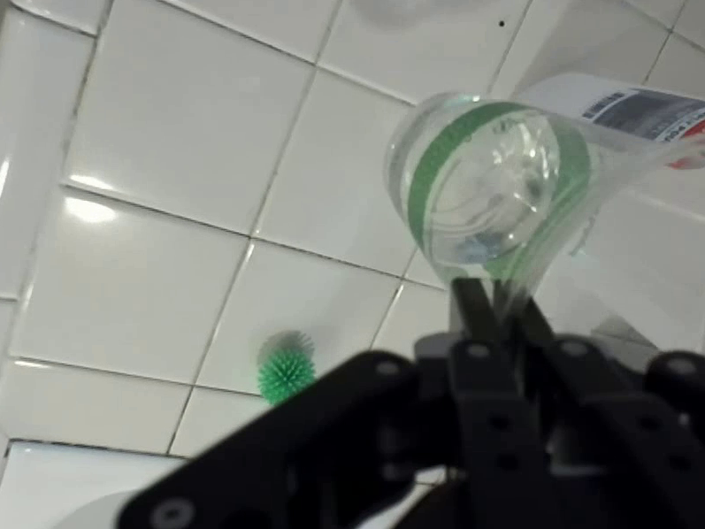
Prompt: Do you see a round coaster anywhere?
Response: No

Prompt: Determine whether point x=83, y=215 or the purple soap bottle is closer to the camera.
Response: Not in this picture

